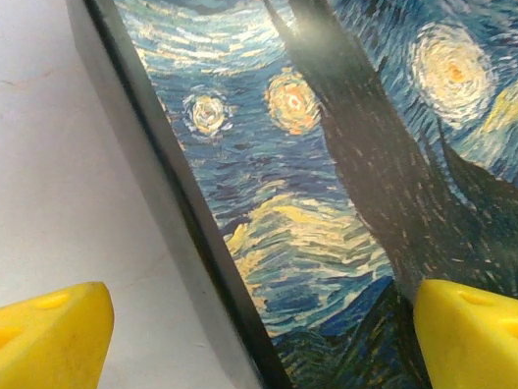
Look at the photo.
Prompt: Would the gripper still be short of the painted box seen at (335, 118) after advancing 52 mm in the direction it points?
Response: no

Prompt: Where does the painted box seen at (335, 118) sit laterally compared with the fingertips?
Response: right 19 mm

